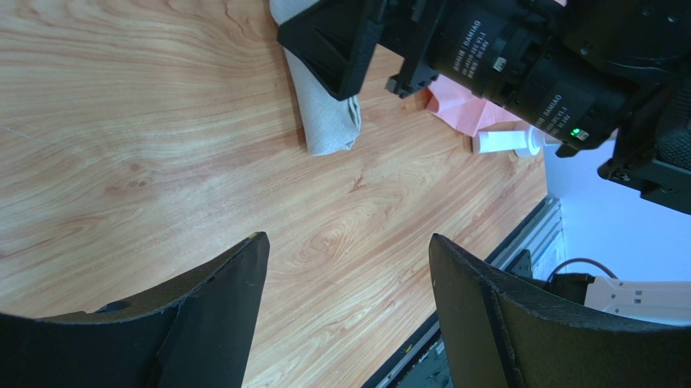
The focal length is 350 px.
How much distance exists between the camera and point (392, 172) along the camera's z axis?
387mm

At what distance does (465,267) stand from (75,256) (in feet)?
0.710

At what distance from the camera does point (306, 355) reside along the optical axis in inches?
12.52

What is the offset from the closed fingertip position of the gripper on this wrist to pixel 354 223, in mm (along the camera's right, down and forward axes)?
(5, 8, 203)

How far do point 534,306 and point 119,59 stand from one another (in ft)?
0.821

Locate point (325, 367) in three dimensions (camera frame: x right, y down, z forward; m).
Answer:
(-0.024, 0.163, 0.334)

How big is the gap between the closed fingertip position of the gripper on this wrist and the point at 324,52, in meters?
0.138

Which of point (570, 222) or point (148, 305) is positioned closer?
point (148, 305)

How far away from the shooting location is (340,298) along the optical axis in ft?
1.124

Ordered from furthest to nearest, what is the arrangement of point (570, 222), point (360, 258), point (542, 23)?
point (570, 222)
point (360, 258)
point (542, 23)

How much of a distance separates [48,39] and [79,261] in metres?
0.124

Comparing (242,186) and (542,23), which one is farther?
(242,186)

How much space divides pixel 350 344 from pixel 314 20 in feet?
0.969

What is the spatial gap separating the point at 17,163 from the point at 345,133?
0.209 metres

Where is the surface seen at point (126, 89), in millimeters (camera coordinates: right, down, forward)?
(-139, -67, 214)

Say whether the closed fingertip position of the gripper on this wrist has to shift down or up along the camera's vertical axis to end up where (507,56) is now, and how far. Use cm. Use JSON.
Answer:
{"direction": "up", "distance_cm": 9.6}

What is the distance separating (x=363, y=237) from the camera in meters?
0.362

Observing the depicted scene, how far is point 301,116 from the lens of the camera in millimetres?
289

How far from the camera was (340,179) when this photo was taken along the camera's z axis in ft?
1.106

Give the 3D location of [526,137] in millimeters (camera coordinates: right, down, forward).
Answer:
(291, -100, 577)

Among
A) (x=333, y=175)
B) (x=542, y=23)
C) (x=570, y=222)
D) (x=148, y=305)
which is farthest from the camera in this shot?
(x=570, y=222)

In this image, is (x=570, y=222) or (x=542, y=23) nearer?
(x=542, y=23)

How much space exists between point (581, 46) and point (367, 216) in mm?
242

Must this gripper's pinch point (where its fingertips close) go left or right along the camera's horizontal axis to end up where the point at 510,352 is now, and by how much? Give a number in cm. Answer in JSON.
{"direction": "right", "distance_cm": 3.5}

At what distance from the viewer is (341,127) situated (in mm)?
291

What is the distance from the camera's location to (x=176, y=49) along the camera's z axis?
0.764ft

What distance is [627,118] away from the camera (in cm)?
18.1
